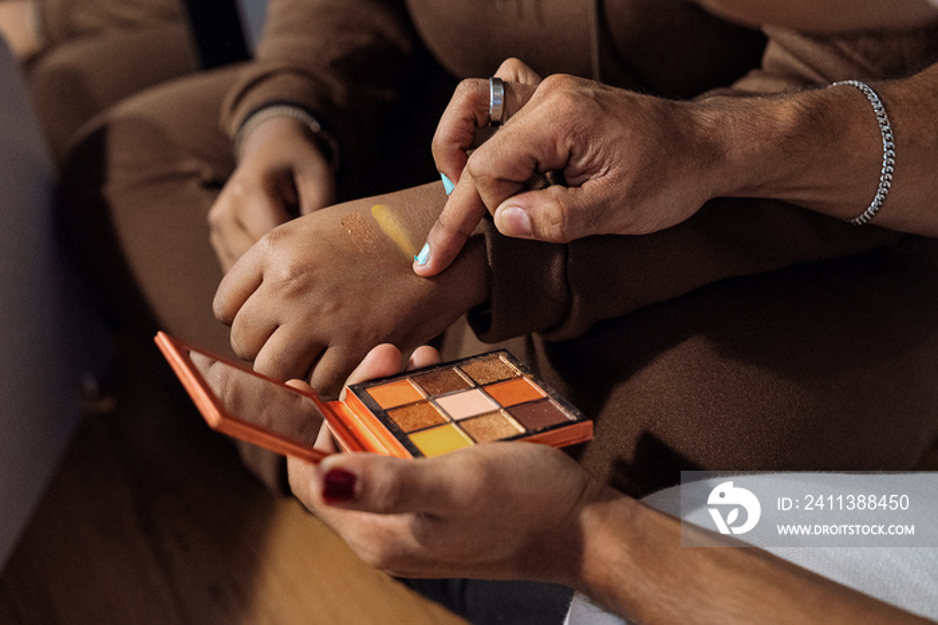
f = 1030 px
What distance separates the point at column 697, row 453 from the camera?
Roughly 43.8 cm
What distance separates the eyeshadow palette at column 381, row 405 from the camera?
Roughly 38.9 cm
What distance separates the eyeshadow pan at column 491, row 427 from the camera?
Roughly 38.3 cm
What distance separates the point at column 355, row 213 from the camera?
Roughly 44.7 cm
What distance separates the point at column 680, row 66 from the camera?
Roughly 52.1 cm
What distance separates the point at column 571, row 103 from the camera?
Roughly 39.5 cm
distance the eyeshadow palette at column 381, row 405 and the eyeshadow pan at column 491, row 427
Roughly 4.2 cm
